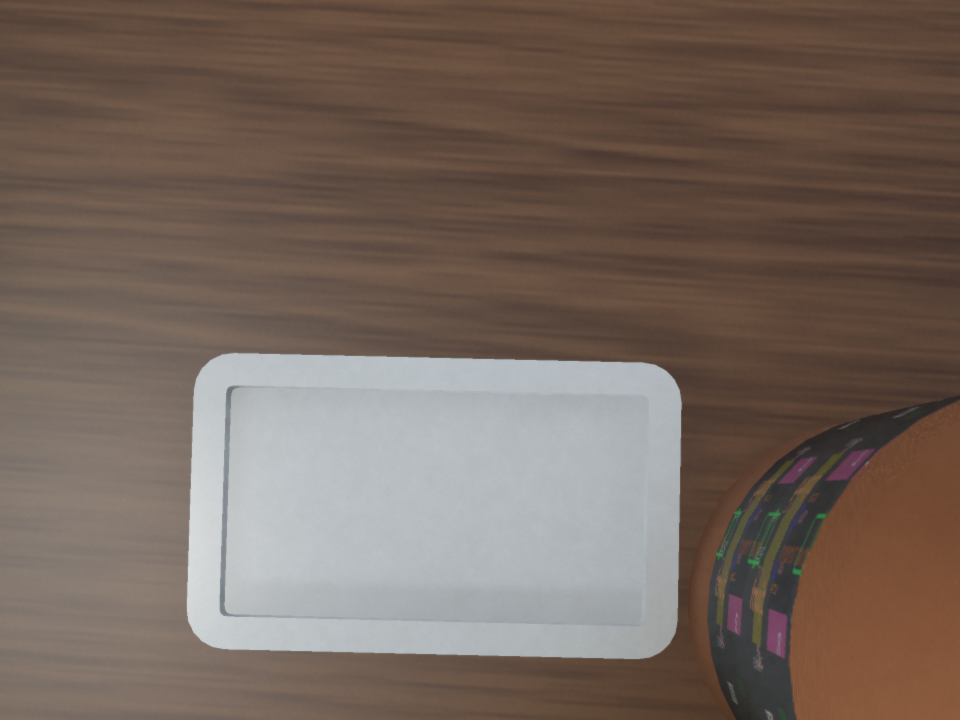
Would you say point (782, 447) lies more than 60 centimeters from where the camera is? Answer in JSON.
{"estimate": false}
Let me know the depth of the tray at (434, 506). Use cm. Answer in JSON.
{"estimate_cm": 44.6}
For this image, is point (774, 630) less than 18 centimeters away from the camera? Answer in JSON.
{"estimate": false}
